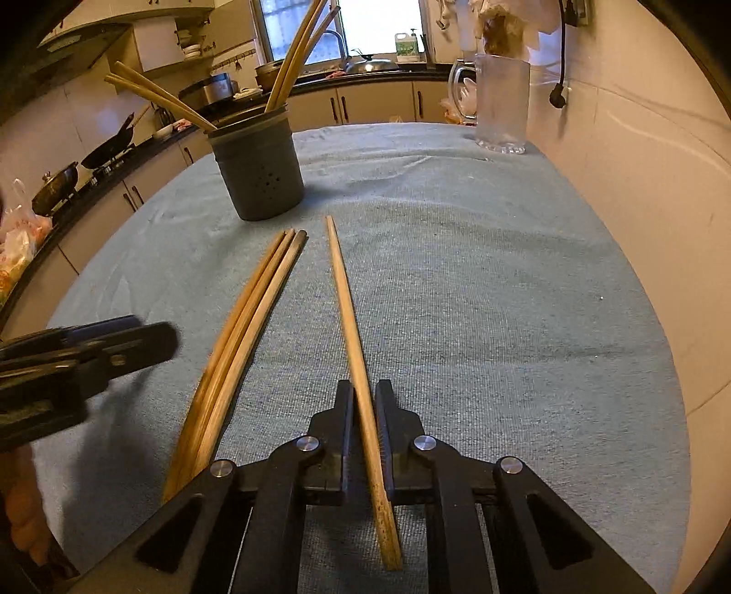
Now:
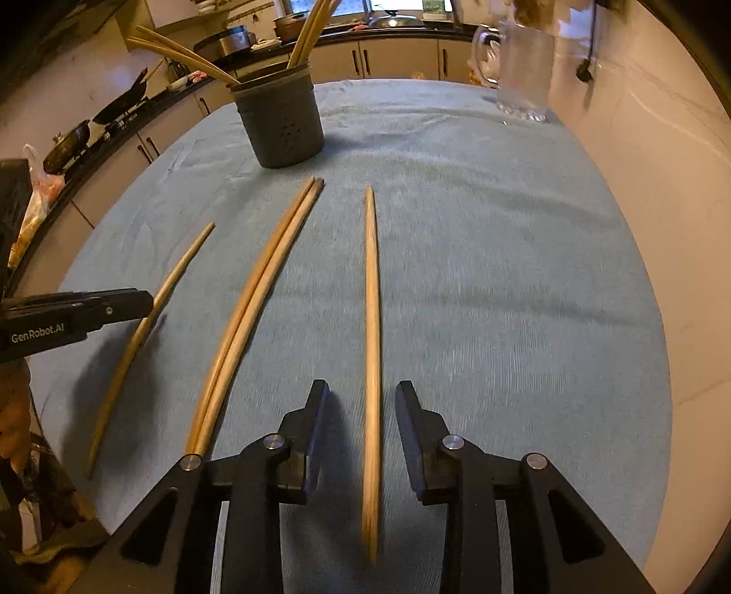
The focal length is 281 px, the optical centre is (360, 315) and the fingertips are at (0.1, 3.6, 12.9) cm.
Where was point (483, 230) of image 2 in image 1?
[476, 274]
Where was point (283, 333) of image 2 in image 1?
[267, 405]
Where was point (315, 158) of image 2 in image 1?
[295, 209]
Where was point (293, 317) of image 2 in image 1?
[278, 388]
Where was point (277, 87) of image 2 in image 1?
[254, 133]
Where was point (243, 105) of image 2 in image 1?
[220, 153]
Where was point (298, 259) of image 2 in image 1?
[280, 321]
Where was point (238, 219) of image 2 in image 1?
[216, 276]
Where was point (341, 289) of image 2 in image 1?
[329, 354]
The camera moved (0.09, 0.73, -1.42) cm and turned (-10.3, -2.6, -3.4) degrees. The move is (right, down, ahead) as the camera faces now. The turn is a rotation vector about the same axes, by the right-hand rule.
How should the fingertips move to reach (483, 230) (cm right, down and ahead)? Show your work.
Match in image 1: (476, 274)
Lens distortion: too large to triangulate
Depth ≈ 17.1 cm
Right of the camera ≈ 8.3 cm
Down from the camera ≈ -5.7 cm
From the fingertips = (right, down, depth) − fingertips = (8.3, -5.7, 17.1) − (0.1, 3.6, 12.9) = (8.2, -9.3, 4.2) cm
Would closing now pinch that exact spot? no
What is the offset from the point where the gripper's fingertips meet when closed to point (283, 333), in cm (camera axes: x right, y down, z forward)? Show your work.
Match in image 1: (267, 405)
Lens distortion: too large to triangulate
Depth ≈ 15.2 cm
Right of the camera = (x − centre x) × depth / focal length = (283 − 360) × 15.2 / 281 = -4.2 cm
Down from the camera = (y − centre y) × depth / focal length = (333 − 315) × 15.2 / 281 = 1.0 cm
From the fingertips = (right, down, depth) − fingertips = (-4.2, 1.0, 15.2) − (0.1, 3.6, 12.9) = (-4.3, -2.6, 2.3) cm
Would closing now pinch that exact spot? no
